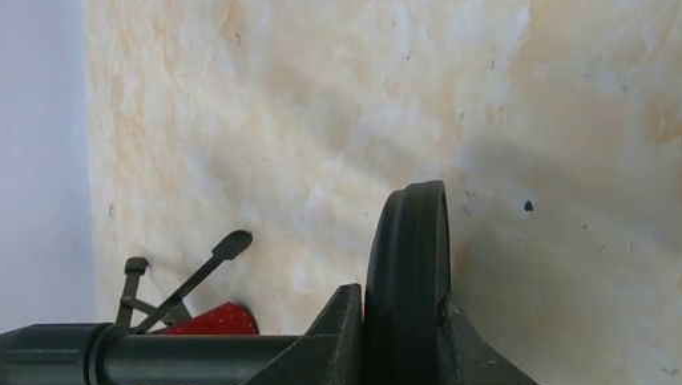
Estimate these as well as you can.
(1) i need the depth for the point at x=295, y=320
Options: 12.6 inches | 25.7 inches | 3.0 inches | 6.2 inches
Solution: 12.6 inches
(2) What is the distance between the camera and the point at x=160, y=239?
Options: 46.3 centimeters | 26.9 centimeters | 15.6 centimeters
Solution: 46.3 centimeters
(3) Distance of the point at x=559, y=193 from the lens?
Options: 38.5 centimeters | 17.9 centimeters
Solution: 17.9 centimeters
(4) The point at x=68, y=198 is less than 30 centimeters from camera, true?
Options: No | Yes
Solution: No
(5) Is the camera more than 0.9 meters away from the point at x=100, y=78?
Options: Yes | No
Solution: No
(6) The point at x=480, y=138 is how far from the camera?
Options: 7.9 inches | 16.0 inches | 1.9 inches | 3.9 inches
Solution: 7.9 inches
